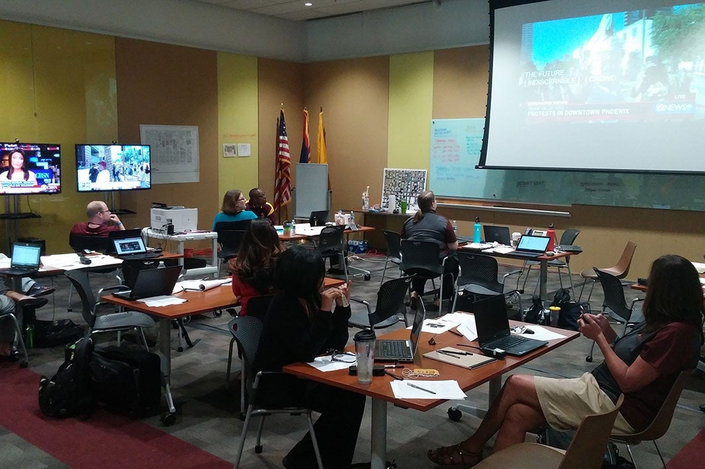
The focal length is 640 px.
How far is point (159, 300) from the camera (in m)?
4.164
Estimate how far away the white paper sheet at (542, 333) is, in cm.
346.7
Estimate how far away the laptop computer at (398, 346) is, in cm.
308.0
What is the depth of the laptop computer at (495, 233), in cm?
710.2
